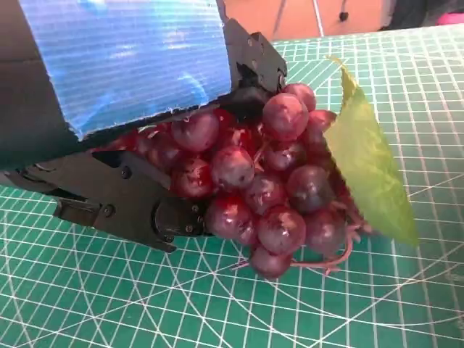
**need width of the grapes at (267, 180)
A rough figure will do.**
15 mm

